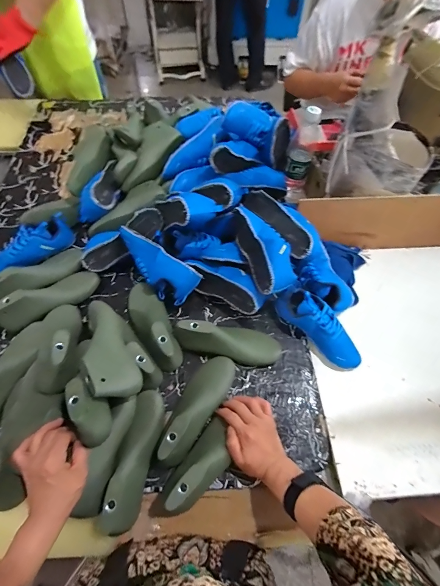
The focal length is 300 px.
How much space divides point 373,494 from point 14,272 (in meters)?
0.81

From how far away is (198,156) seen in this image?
777mm

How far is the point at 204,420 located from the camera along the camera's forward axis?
1.708 feet

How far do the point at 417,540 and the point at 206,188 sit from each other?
1481 mm

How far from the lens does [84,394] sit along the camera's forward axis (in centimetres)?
44.9

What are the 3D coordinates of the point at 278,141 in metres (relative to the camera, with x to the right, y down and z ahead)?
(0.147, -0.378, 0.752)

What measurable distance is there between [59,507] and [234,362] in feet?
1.14

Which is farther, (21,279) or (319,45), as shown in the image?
(319,45)

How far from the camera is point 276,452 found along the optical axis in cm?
47.8

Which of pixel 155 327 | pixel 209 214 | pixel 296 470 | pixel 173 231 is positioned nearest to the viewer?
pixel 296 470

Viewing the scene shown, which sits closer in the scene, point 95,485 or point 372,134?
point 95,485

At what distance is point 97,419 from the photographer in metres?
0.46

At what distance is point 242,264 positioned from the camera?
642 mm

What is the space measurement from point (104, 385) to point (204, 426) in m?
0.20

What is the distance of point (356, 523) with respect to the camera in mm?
335

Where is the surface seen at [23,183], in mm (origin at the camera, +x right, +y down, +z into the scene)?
(-577, -322, 890)

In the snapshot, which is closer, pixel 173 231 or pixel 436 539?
pixel 173 231

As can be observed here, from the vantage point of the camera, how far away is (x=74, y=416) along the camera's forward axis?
1.363 ft

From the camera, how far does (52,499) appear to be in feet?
1.28

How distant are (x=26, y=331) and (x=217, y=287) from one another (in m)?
0.40

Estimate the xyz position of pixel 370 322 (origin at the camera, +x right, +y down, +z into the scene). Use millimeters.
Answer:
(362, 70, 719)

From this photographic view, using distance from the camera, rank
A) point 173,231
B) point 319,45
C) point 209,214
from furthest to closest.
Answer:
point 319,45
point 173,231
point 209,214

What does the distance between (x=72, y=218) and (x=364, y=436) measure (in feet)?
2.75
